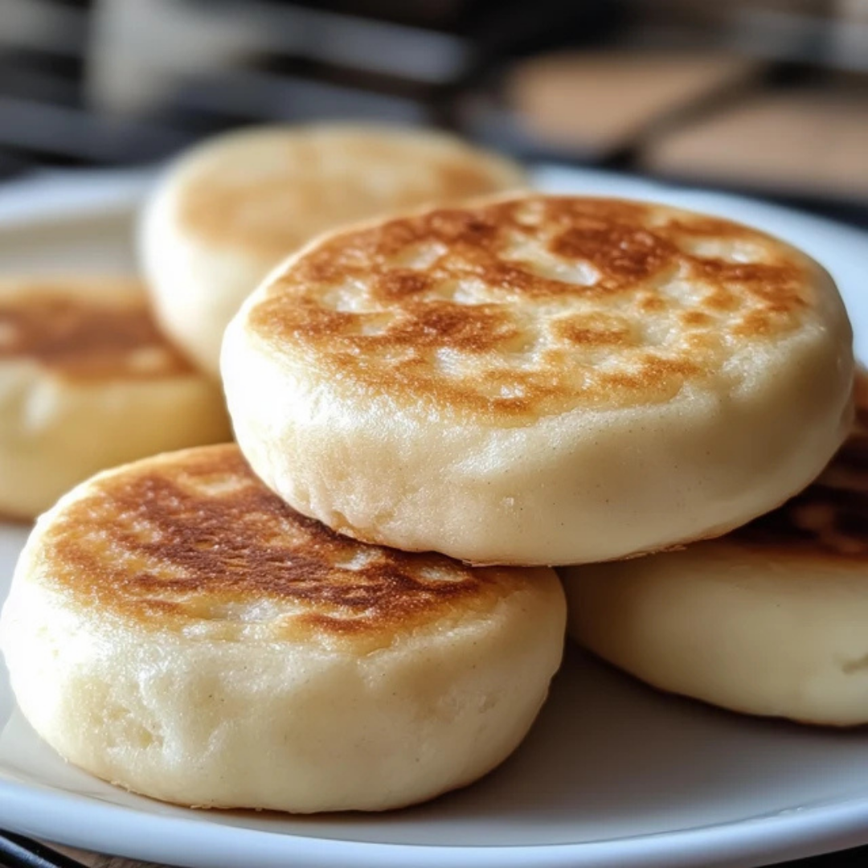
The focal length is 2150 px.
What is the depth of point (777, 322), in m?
0.315
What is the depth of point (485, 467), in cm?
29.5
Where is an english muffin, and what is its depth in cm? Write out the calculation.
Pixel: (540, 377)
Edges: (227, 386), (848, 368)
Span in the image = sqrt((848 - 227)^2 + (386 - 368)^2) = 621 px
Physical span ≈ 8.9 cm
Depth = focal length * physical span / span in the image = 2150 * 8.9 / 621 = 30.8 cm
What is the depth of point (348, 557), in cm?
31.1
